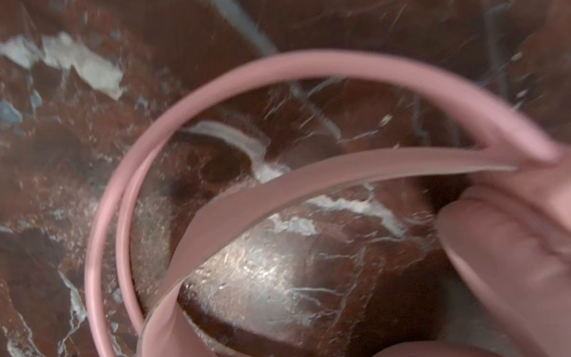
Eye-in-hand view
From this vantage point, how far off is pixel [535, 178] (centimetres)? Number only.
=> 11.8
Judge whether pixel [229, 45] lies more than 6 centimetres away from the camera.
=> yes
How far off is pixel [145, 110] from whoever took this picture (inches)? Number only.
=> 5.0
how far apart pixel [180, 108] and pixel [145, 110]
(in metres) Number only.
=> 0.014
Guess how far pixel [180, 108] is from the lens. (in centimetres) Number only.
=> 13.0
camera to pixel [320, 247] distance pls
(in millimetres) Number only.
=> 164
